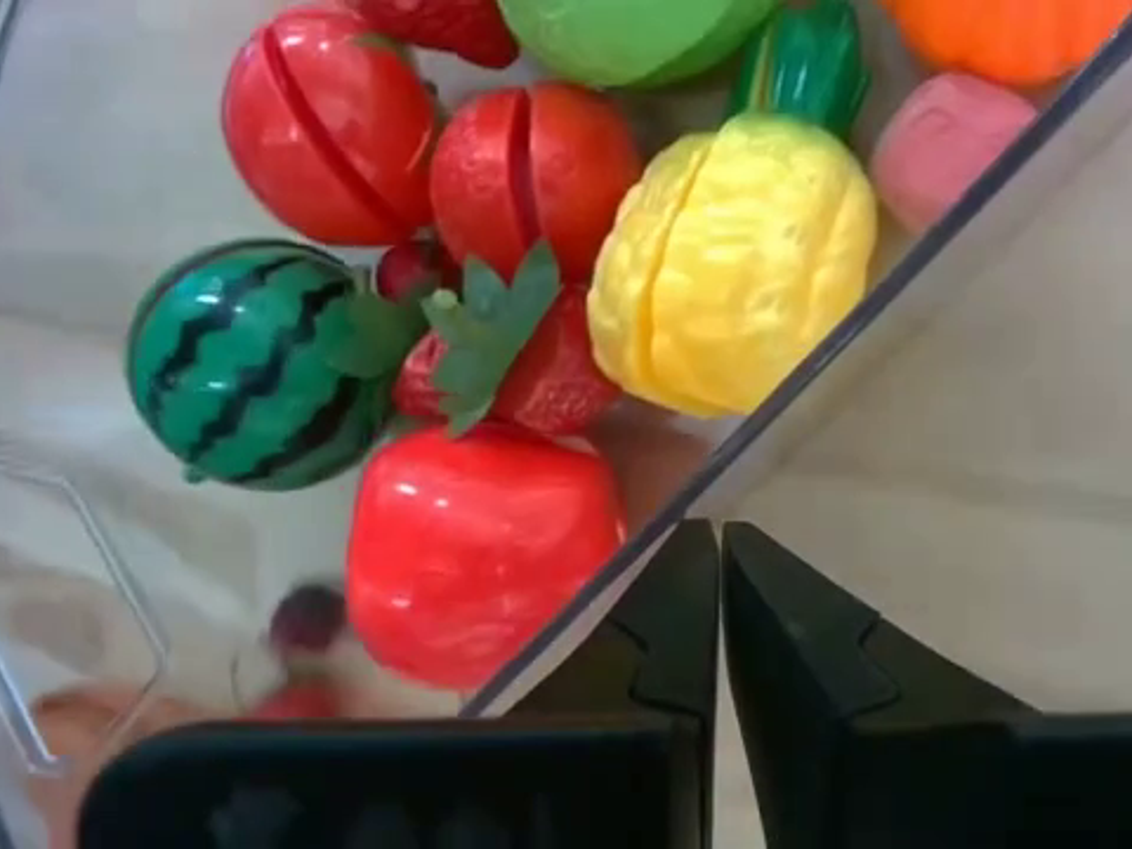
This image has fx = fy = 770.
1. Ignore everything else; how wide is the red tomato near (489, 517), in mm? A rough figure will do. Just the number.
49
2. Say the depth of the strawberry near (531, 385). (in mm) A rough figure will do. Just the number.
161
3. Which of these is closer to the viewer: the striped green melon near (265, 416) or the lime-green fruit near (609, 43)?
lime-green fruit
4. What's the camera's distance to the red tomato near (489, 517), in mm? A rough figure will do. Just the number.
152
